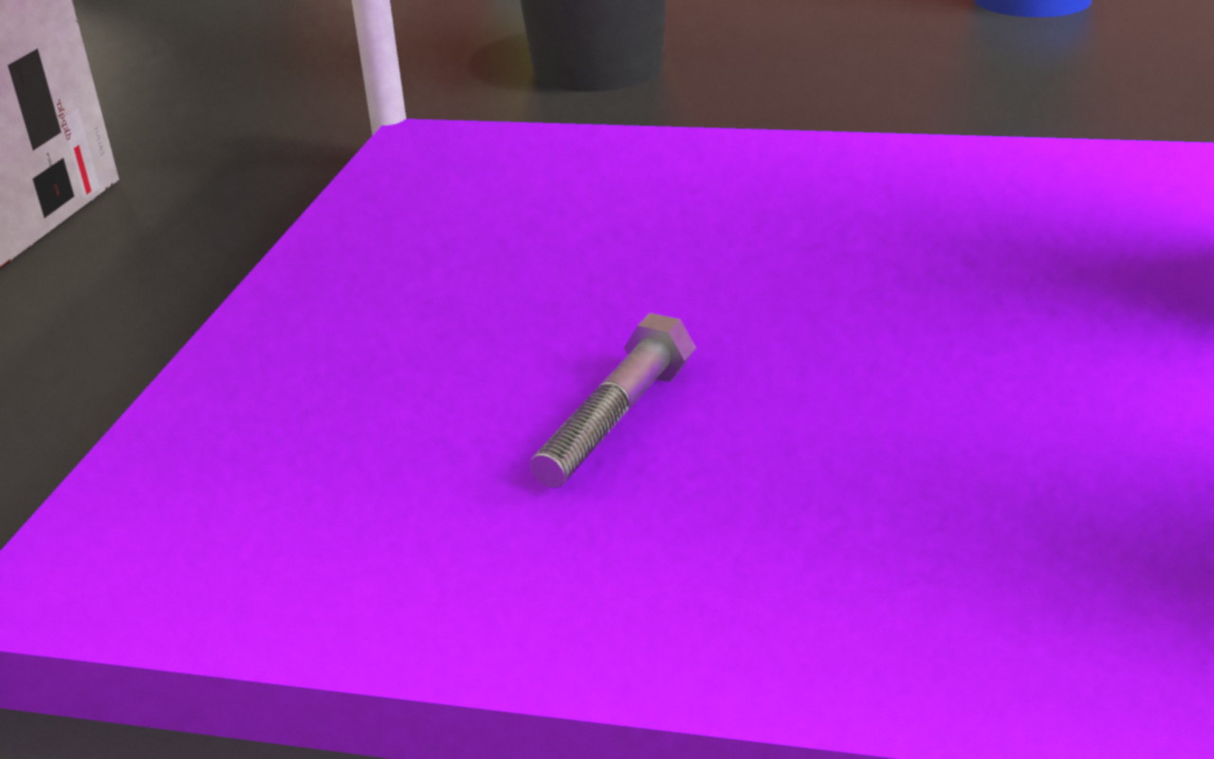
For this image, determine the depth of the bolt at x=615, y=397. Measure in mm. Just the number.
275

Let me know the depth of the surface at x=1014, y=556. Measure in mm. Just the number.
242

I need to know: is the surface at x=568, y=159 nearer the camera than the surface at x=1031, y=659 is?
No

Give the depth of the surface at x=520, y=405 relative to the camera. Measure in mm. Just the number.
291

quick q: the surface at x=889, y=149 farther from cam than the surface at x=1186, y=354?
Yes

Camera-to-surface at x=200, y=374 range (mm)? Just the number.
309

The surface at x=1186, y=354 to the bolt at x=615, y=397, how far (mm)? Just the number.
124

